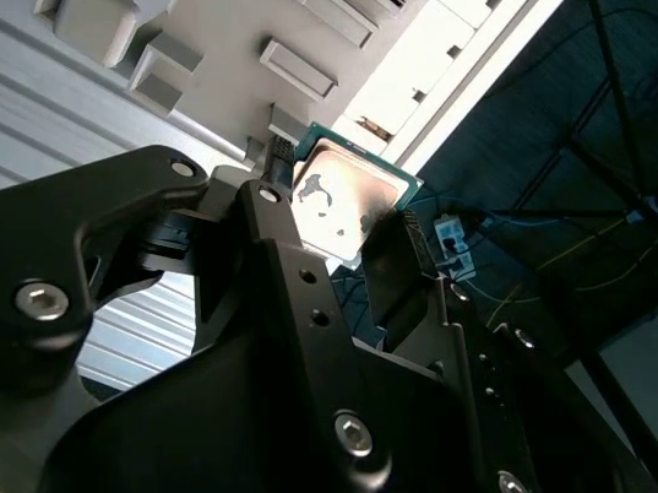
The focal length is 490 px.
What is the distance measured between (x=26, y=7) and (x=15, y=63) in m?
0.043

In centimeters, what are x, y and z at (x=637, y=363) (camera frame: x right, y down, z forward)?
(75.9, 28.8, 122.1)

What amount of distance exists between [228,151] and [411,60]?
159 millimetres

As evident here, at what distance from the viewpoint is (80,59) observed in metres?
0.346

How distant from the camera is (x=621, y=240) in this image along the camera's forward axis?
4.871ft

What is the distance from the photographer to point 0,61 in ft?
1.130

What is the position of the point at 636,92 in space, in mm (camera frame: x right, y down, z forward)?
(775, -388, 1237)

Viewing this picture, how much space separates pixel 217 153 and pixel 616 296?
5.323 feet

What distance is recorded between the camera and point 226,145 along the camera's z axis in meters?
0.391

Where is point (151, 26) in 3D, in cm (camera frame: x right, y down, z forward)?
(-12.4, -15.4, 32.9)

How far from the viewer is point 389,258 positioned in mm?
146

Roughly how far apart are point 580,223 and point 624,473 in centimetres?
150.9

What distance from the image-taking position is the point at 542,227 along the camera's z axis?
1432 millimetres

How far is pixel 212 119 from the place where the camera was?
1.215 feet

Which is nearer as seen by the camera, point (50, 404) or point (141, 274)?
point (50, 404)

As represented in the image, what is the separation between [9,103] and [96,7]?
8.84 inches

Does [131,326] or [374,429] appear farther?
[131,326]

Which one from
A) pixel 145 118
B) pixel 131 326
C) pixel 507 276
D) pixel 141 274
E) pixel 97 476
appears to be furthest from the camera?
pixel 507 276

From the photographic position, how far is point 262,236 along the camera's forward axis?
0.314ft

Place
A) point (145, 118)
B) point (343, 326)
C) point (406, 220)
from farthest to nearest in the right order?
point (145, 118) > point (406, 220) > point (343, 326)

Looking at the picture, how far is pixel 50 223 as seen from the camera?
2.91 inches

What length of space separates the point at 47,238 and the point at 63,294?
0.012m

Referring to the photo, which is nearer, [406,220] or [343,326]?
[343,326]
